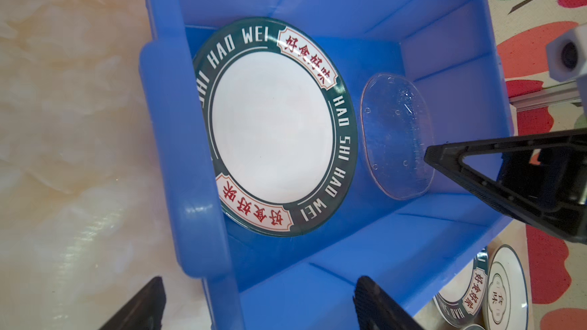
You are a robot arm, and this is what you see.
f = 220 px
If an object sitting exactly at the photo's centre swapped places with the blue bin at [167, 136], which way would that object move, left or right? left
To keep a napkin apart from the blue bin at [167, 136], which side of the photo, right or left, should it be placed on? right
